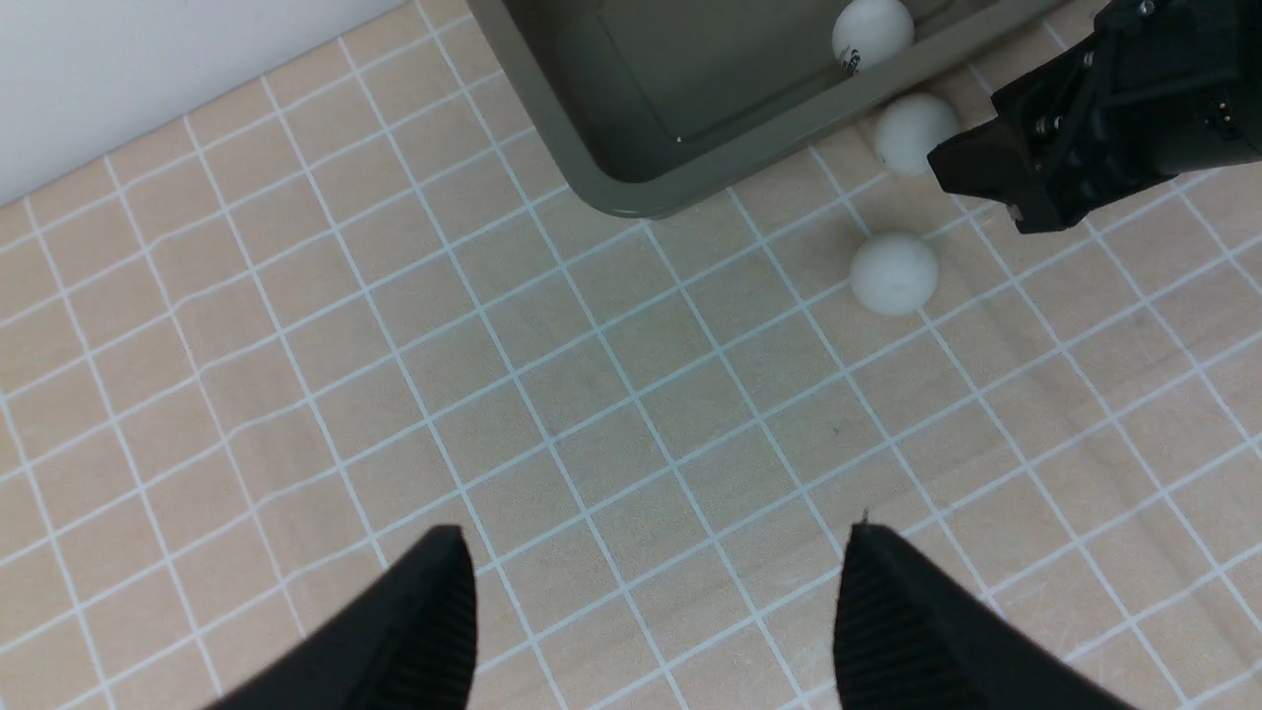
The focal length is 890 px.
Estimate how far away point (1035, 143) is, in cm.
33.1
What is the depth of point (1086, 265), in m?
0.438
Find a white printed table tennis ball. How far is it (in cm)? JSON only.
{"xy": [895, 259], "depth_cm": 40.7}
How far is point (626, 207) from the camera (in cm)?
36.6
